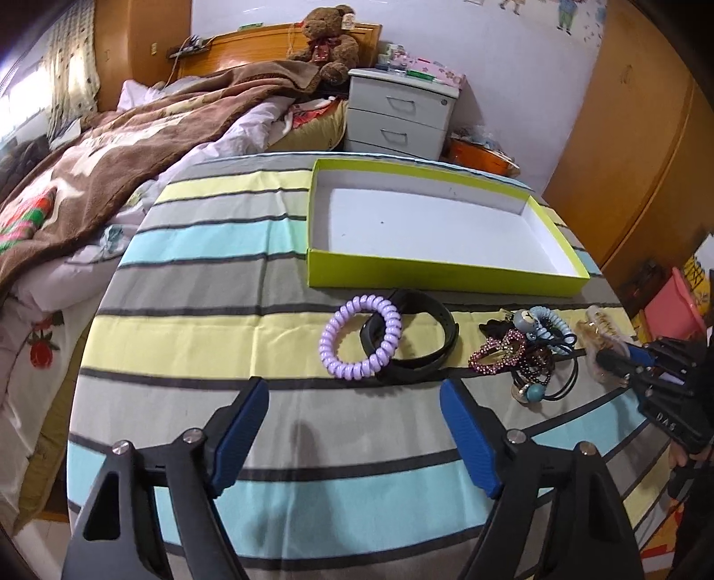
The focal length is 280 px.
Which lies at a shorter distance from the camera: the spot at pixel column 312, row 294 or the spot at pixel column 553, row 197? Tell me briefly. Answer: Looks like the spot at pixel column 312, row 294.
I need the actual distance from the spot at pixel column 312, row 294 to the spot at pixel column 185, row 416, not the on-screen one. Give it in centimeters. Roughly is fine. Tell me briefly. Answer: Somewhere around 12 cm.
Tell me the distance from the viewpoint to the spot at pixel column 185, row 416. Give it in centimeters. Roughly is fine. Tell me briefly. Answer: Estimated at 13 cm.
Is it the case that the spot at pixel column 494, row 160 is closer to the camera than the spot at pixel column 544, row 381? (Y/N) Answer: N
If I'm looking through this camera, how far away is the spot at pixel column 118, row 350 in centimeters? Roughly is fine. Tell me briefly. Answer: Estimated at 14 cm.
Estimate the distance between the camera and the spot at pixel column 466, row 226. Give it in centimeters. Roughly is fine. Tell me briefly. Answer: Roughly 27 cm.
